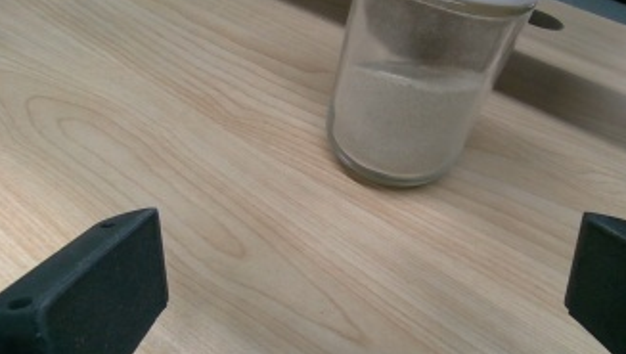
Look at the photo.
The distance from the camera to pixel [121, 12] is 18.0 centimetres.
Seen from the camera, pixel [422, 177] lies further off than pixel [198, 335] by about 3.6 centimetres.
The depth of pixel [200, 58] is 16.3 centimetres.
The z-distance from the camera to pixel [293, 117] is 14.4 centimetres.
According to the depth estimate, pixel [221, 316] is 8.7 centimetres from the camera.
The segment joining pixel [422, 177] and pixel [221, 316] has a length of 6.7 centimetres.
